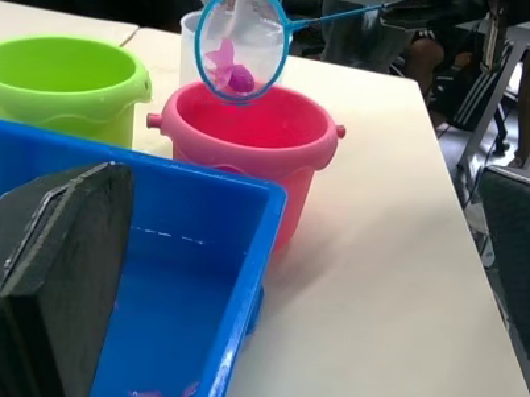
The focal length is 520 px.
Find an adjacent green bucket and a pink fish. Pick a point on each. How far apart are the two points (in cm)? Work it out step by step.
Adjacent green bucket: at (33, 70), depth: about 36.8 cm
Pink fish: at (230, 75), depth: about 34.0 cm
Difference across the image: about 14.3 cm
Depth difference = 36.8 - 34.0 = 2.8 cm
Total distance = sqrt(difference across the image^2 + depth difference^2) = sqrt(14.3^2 + 2.8^2) = 14.6 cm
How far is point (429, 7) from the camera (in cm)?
32.8
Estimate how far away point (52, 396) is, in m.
0.065
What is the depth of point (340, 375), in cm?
27.3
